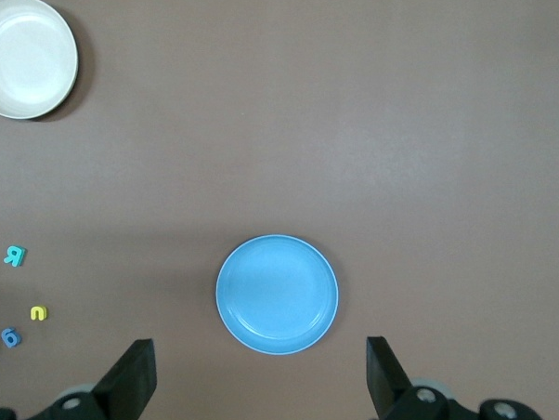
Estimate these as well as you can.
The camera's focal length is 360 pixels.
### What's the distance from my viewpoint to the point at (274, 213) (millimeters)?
594 millimeters

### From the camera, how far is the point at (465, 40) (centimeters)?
55.1 centimeters

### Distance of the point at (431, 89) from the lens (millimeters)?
560 millimeters

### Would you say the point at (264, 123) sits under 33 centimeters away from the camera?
no

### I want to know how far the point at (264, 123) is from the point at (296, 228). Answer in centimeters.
17.9 centimeters

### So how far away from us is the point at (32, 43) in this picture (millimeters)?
608 millimeters

